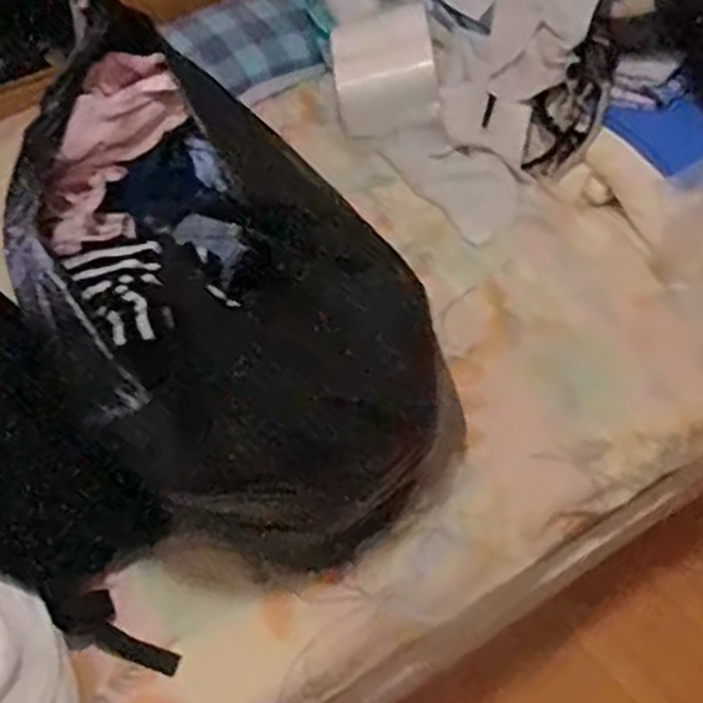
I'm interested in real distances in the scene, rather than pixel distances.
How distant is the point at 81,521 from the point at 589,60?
1.029 m

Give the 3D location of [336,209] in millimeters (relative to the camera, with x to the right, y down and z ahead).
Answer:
(-20, -157, 962)

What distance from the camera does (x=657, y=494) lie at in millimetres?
1303

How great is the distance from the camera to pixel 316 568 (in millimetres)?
1024

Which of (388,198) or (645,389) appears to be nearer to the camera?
(645,389)

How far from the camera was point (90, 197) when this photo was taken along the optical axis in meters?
0.940

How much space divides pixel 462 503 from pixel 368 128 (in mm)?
652

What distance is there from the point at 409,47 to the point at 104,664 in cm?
105.2

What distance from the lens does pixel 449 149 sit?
151.1cm

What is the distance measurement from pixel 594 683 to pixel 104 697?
109.3 centimetres

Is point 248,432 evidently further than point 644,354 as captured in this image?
No

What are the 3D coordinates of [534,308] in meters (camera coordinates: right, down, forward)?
(0.278, -0.066, 1.378)

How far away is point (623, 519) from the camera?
4.169 ft

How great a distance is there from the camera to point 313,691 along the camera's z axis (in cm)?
99.9

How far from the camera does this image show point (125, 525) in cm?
98.8

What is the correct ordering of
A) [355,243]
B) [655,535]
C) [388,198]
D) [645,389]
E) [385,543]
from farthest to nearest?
[655,535] > [388,198] > [645,389] > [385,543] > [355,243]

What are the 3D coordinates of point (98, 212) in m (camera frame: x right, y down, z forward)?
(-0.286, -0.157, 0.946)

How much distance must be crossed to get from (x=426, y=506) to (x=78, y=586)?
0.446m

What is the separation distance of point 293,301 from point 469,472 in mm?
369

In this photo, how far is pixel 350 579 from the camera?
3.422ft

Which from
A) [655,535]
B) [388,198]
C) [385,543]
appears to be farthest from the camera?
[655,535]

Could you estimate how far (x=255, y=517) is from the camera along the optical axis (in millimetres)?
1017

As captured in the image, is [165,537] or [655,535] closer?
[165,537]
